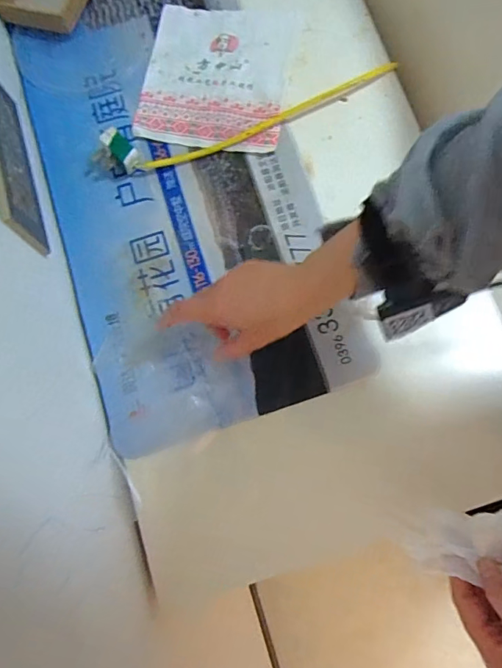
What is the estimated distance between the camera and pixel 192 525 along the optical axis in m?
0.484

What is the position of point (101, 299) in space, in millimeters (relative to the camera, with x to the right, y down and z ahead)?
(-169, -39, 529)

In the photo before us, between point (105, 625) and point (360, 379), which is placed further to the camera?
point (105, 625)

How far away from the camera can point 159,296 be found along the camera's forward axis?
52.9 centimetres

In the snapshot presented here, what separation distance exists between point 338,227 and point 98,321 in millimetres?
291

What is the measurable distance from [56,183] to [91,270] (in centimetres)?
12.2

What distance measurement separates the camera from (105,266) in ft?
1.770

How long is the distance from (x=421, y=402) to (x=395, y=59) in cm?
47.6

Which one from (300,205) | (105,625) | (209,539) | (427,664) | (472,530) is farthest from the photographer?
(427,664)

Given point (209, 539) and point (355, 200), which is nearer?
point (209, 539)

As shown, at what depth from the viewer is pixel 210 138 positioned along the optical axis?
57.3 centimetres

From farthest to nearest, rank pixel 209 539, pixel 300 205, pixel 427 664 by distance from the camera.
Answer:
pixel 427 664
pixel 300 205
pixel 209 539

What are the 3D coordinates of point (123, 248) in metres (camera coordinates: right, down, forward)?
(-0.149, -0.099, 0.546)

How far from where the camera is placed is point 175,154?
0.574m

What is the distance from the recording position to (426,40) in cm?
60.6

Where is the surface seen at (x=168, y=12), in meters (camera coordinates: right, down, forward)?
(-0.106, -0.417, 0.617)

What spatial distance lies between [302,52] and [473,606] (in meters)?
0.633

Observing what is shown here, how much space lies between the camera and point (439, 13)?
56.8 cm

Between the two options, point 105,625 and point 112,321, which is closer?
point 112,321

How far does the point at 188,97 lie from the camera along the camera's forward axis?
1.923 feet

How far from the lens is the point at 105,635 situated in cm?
91.6

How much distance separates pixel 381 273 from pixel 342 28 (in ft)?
1.443

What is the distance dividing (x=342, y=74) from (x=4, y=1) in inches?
16.74
